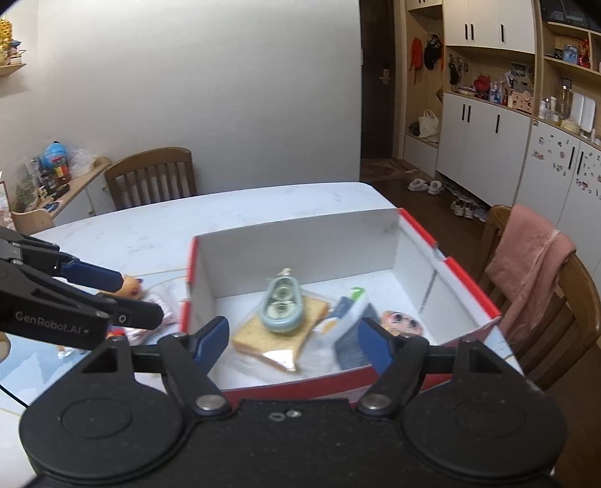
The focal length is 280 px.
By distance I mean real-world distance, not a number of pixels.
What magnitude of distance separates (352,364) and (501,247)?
0.55 m

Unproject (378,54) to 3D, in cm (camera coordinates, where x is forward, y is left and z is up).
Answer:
(233.0, -90.2, 217.0)

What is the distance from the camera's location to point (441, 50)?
1.99 metres

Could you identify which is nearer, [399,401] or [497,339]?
[399,401]

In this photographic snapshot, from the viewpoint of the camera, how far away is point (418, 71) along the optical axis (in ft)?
7.59

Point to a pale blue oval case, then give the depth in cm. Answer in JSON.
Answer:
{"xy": [282, 308], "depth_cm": 31.0}

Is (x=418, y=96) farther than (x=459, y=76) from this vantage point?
Yes

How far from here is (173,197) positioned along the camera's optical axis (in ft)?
4.14

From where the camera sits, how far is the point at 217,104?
1107mm

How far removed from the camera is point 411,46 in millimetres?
2138

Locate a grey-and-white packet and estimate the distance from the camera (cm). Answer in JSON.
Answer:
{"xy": [349, 330], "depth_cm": 26.2}

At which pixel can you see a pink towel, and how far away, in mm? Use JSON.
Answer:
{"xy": [525, 259], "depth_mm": 484}

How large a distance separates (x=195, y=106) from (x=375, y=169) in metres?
2.16

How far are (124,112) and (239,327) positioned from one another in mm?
1251

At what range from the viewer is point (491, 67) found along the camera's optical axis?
5.062 ft

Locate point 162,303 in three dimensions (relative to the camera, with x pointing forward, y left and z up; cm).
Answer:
(36.3, 18.7, -6.6)

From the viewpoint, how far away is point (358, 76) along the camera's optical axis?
113.9cm

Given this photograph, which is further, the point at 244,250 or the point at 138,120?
the point at 138,120

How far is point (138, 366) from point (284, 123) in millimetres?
1327

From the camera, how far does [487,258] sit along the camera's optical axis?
2.102 feet

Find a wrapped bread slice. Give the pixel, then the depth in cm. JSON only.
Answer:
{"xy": [270, 342], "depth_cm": 29.6}
